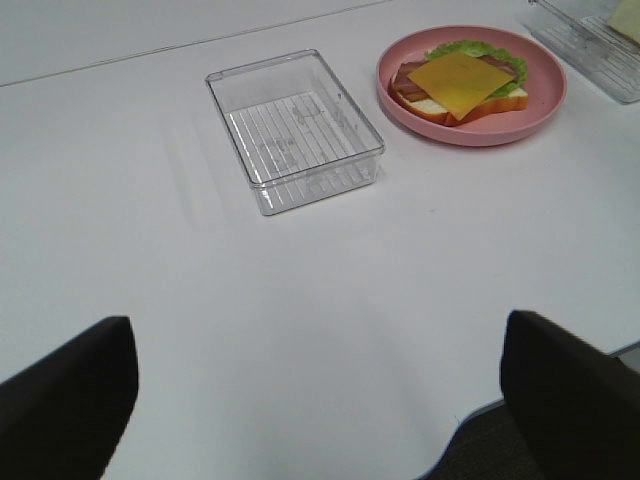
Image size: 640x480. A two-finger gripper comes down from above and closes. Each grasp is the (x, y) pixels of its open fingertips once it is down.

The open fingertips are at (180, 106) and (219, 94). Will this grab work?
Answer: No

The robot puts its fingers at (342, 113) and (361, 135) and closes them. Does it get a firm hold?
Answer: No

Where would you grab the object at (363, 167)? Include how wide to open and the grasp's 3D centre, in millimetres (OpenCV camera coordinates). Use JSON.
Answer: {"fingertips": [[324, 119], [363, 107]], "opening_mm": 48, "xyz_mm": [29, -115, 542]}

